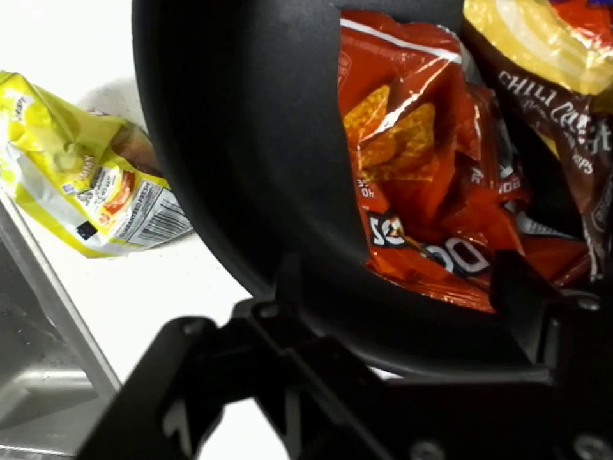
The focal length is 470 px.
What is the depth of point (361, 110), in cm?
19.4
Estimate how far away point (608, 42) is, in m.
0.148
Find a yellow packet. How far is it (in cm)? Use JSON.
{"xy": [71, 173], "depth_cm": 26.0}
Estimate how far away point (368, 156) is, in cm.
19.6
